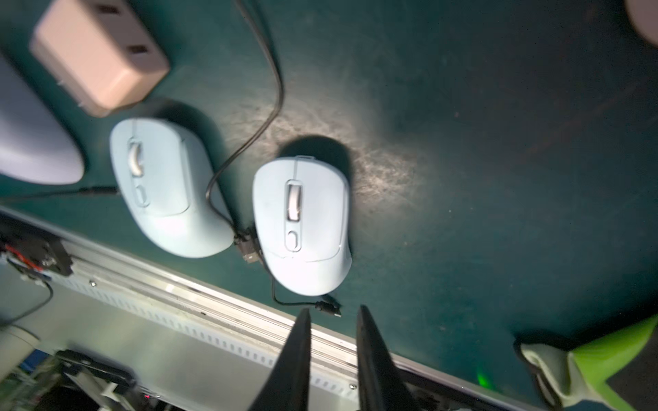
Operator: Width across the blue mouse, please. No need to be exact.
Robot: 6 cm.
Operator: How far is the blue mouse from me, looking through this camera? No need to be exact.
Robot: 13 cm.
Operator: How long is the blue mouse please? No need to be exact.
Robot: 9 cm.
